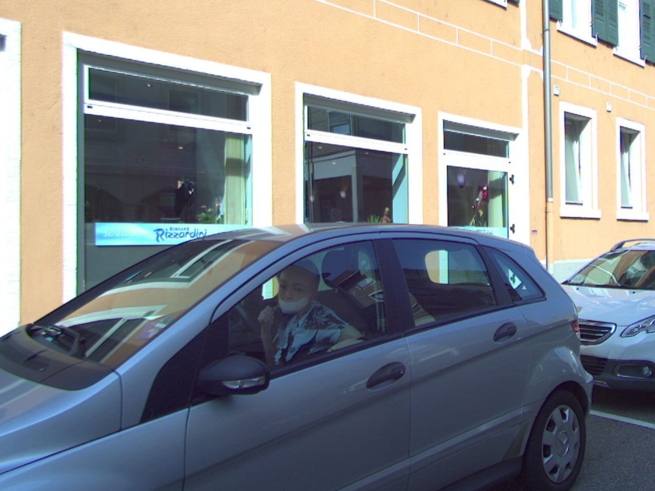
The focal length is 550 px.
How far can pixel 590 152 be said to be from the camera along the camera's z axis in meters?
10.3

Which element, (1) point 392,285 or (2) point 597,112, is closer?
(1) point 392,285

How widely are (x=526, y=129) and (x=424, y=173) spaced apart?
2503 mm

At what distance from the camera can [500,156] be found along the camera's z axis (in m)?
8.63

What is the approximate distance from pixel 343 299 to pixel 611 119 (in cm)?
879

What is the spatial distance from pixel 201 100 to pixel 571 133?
23.2 ft

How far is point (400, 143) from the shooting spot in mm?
7397

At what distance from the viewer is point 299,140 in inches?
251

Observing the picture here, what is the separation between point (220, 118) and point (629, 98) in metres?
9.02

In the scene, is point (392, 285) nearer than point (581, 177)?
Yes

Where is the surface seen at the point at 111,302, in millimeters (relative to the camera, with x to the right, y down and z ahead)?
(-1174, 300, 3096)

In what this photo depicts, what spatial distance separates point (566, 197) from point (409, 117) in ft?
12.7

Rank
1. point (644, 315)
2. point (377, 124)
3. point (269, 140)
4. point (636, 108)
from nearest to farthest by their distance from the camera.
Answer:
point (644, 315) < point (269, 140) < point (377, 124) < point (636, 108)

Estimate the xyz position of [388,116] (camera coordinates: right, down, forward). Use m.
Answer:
(0.82, -1.65, 7.29)

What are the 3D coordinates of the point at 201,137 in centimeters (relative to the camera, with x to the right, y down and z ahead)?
(-166, -136, 736)

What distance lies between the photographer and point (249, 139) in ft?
20.8

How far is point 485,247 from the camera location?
320cm

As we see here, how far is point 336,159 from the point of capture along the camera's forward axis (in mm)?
12493

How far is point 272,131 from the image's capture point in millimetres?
6166

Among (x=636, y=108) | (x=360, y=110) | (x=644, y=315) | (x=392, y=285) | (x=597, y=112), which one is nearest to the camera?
(x=392, y=285)

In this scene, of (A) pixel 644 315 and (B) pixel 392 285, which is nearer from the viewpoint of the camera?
(B) pixel 392 285

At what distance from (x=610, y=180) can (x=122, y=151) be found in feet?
30.5

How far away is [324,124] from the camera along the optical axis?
8085 mm
